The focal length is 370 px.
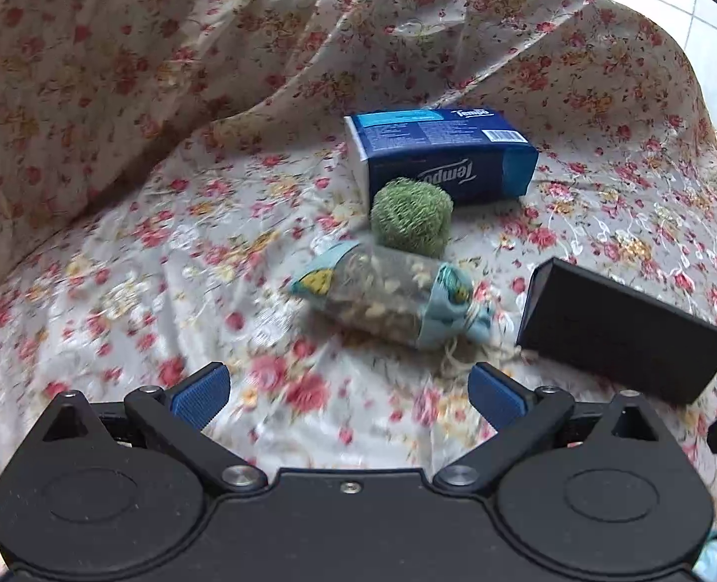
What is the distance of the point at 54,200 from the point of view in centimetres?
35.1

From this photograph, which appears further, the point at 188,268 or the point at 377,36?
the point at 377,36

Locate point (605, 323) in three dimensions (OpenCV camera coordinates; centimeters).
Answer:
(15.9, 2.2, 20.0)

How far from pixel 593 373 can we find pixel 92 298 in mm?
411

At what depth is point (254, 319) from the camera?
0.259m

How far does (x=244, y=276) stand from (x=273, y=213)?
0.283 ft

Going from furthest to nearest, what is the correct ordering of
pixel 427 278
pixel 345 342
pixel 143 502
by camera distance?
pixel 345 342 > pixel 427 278 > pixel 143 502

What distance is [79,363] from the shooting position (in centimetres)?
23.2

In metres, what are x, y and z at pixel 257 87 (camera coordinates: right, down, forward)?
(-0.122, -0.245, 0.389)

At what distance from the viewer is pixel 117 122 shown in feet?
1.127

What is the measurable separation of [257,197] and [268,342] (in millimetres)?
170

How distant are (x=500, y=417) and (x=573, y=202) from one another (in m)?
0.320

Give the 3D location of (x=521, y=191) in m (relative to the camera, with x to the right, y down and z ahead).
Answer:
(0.157, -0.095, 0.324)

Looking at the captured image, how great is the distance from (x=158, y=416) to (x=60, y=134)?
0.472m

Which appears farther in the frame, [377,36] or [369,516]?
[377,36]

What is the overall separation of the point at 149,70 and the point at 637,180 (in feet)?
2.057

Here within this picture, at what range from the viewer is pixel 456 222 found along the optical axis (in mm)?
319

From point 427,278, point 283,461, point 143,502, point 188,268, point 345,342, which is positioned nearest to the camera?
point 143,502

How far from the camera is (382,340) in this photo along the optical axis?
9.67 inches

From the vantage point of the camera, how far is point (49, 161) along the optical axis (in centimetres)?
33.3

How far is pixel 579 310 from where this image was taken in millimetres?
204

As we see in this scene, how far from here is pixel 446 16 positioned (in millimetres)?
345

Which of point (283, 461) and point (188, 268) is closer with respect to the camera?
point (283, 461)
